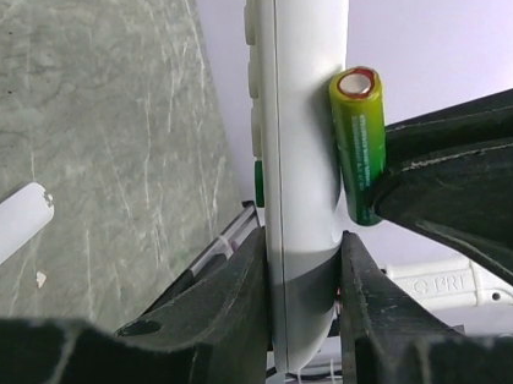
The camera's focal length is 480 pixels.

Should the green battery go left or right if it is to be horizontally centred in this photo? Left
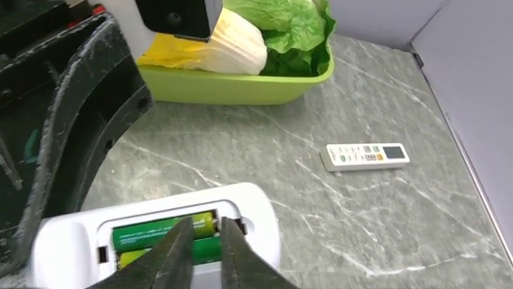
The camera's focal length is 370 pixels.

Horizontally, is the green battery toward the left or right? Left
